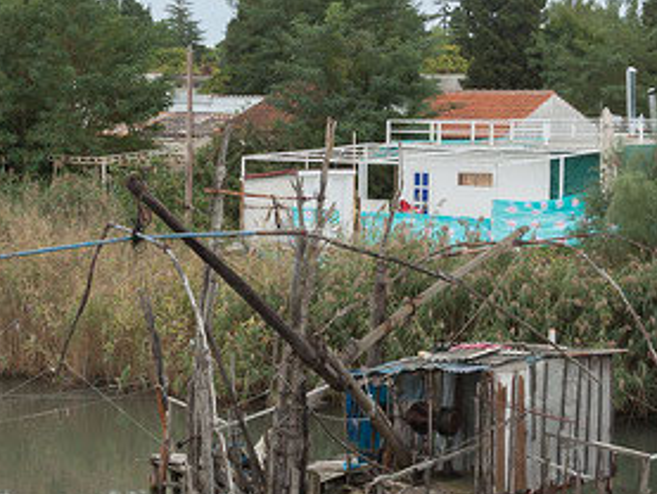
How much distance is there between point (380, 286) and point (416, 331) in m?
7.47

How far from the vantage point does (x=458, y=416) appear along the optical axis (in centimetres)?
1576

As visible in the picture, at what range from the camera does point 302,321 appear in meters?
13.7

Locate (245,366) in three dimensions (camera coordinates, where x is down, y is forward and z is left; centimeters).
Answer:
(182, 2241, 126)

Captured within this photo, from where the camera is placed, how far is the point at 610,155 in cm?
2688

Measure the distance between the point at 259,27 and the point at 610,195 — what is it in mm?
26025

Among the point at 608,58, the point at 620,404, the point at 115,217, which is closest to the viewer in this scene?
the point at 620,404

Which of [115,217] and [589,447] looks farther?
[115,217]

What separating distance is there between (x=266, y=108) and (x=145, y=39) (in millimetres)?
5617

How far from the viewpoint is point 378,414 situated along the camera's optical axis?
14.4m

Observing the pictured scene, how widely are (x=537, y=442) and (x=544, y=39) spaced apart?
36.2 metres

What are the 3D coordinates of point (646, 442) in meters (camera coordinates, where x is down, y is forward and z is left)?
(2.81, 21.08, -4.56)

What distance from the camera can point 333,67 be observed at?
38.1 m

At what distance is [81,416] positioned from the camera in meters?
22.6

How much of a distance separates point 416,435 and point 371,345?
5.50 ft

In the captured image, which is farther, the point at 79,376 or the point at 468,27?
the point at 468,27

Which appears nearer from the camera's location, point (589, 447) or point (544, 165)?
point (589, 447)

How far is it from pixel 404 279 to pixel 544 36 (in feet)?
97.1

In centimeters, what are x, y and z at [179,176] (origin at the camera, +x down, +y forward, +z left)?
(-157, 3337, 336)

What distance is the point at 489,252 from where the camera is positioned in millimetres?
14518

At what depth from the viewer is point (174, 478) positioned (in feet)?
55.7

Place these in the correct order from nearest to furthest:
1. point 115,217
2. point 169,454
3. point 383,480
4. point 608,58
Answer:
point 383,480 < point 169,454 < point 115,217 < point 608,58

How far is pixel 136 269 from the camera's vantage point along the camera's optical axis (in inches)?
966
